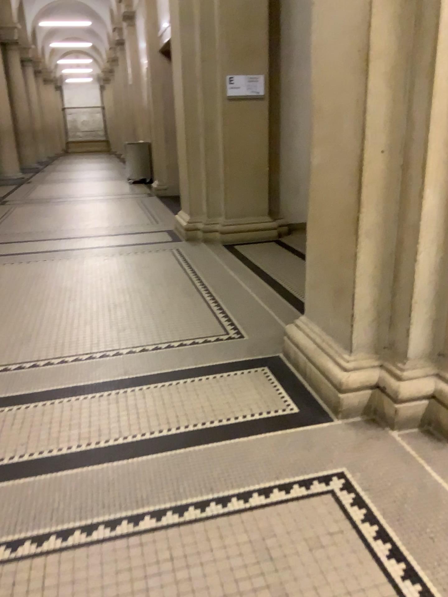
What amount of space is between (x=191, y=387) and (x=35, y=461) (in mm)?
874

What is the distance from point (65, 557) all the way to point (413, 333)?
1573 mm

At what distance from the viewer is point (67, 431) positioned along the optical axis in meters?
2.26

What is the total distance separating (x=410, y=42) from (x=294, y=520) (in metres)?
1.79

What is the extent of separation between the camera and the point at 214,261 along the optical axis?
493 centimetres

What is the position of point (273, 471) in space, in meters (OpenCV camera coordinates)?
(0.20, 0.71, 1.97)

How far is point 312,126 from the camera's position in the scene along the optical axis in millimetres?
2221

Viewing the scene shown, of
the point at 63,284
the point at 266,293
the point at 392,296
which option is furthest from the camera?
the point at 63,284

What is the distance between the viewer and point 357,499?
180 cm

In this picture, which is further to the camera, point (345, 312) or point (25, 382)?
point (25, 382)

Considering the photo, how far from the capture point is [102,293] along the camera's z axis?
4.14 m

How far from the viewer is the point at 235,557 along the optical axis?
5.16 feet

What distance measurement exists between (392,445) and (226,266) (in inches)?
115

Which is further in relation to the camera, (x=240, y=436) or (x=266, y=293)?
(x=266, y=293)

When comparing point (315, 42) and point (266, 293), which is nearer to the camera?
point (315, 42)

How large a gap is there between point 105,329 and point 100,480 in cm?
162

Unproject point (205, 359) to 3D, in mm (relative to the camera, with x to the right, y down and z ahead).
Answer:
(-106, 401, 2941)

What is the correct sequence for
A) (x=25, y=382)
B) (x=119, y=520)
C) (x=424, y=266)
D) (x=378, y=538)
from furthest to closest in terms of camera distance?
(x=25, y=382), (x=424, y=266), (x=119, y=520), (x=378, y=538)

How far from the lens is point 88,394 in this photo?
2.59 metres

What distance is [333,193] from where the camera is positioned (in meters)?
2.24

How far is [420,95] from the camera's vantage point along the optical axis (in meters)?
1.87

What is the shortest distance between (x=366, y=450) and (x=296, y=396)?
0.51 metres

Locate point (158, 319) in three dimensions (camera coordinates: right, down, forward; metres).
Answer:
(-0.47, 0.20, 3.57)
